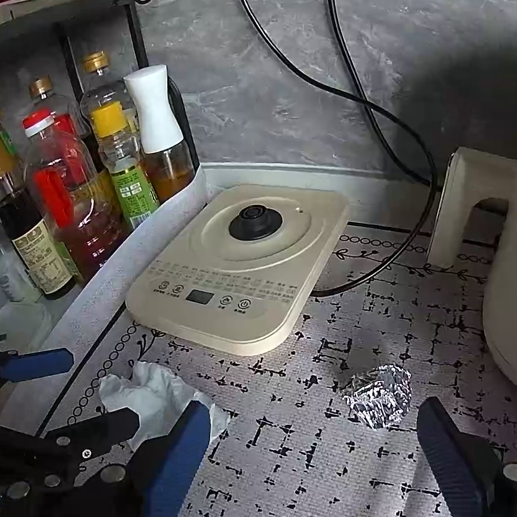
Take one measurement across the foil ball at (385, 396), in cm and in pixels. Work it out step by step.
Real span ≈ 4.2 cm
Edge pixels: (349, 409), (411, 387)
Span in the image = √((411 - 349)² + (409 - 387)²) = 66 px
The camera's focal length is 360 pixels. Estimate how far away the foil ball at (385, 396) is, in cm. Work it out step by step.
Distance = focal length · real span / span in the image = 360 · 4.2 / 66 = 22.9 cm
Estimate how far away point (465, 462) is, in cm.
7.5
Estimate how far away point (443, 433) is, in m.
0.088
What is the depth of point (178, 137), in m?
0.365
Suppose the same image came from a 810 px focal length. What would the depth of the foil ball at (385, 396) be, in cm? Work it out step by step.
Distance = focal length · real span / span in the image = 810 · 4.2 / 66 = 51.5 cm
